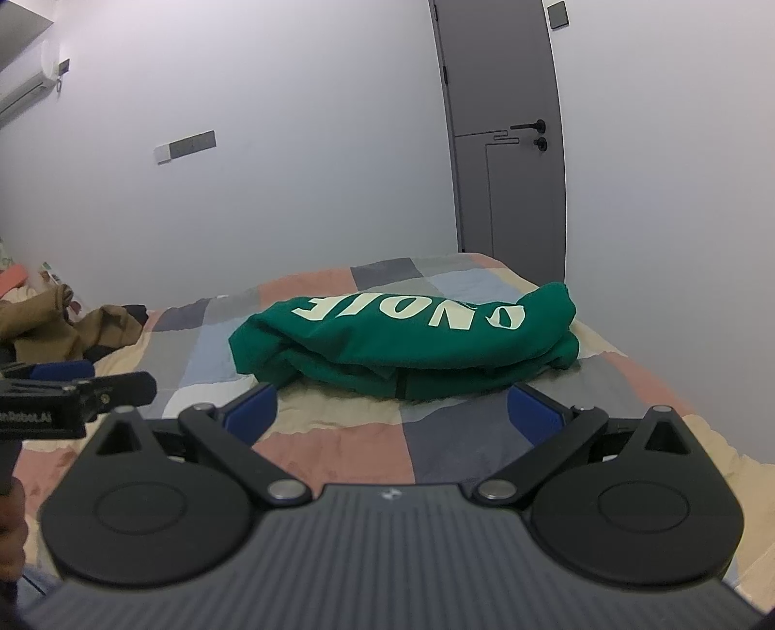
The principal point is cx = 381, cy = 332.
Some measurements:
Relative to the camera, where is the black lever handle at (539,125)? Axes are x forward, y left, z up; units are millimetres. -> (1235, -577, 712)
